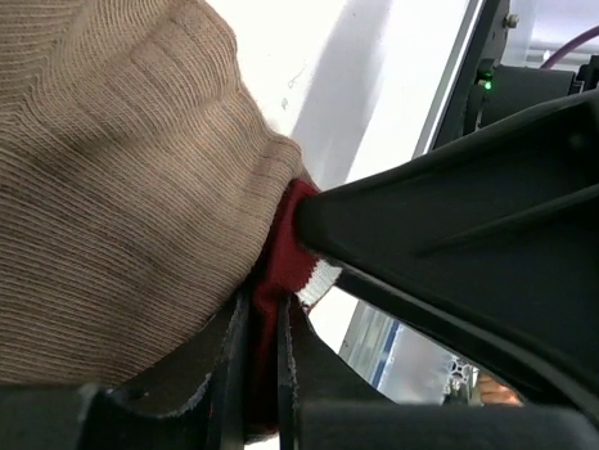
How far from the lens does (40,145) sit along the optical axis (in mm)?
79

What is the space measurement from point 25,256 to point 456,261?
3.83 inches

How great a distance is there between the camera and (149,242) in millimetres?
105

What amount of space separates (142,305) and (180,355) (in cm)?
2.3

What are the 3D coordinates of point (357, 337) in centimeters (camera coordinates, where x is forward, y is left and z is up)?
(27.6, -3.2, -6.2)

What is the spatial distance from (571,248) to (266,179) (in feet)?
0.257

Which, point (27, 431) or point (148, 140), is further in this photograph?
point (148, 140)

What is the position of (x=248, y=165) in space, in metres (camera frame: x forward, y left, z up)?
(0.134, 0.014, 0.016)

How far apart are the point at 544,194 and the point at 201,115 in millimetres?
86

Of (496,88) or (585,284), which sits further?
(496,88)

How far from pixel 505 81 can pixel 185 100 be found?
290 millimetres

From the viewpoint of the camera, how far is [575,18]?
0.598 m

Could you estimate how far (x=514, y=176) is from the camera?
13.0 cm

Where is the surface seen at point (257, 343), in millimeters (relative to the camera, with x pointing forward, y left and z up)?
(122, 10, -29)

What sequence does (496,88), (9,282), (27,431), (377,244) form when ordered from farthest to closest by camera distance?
(496,88), (377,244), (9,282), (27,431)

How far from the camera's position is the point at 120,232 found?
9.8cm

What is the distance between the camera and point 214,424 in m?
0.063

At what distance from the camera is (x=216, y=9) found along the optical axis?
11.6 centimetres

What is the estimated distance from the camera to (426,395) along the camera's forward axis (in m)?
0.557

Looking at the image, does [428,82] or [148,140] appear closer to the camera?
[148,140]

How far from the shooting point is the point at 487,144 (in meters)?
0.129

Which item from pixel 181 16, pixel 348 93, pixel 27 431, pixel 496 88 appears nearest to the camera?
pixel 27 431

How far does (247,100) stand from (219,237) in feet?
0.115
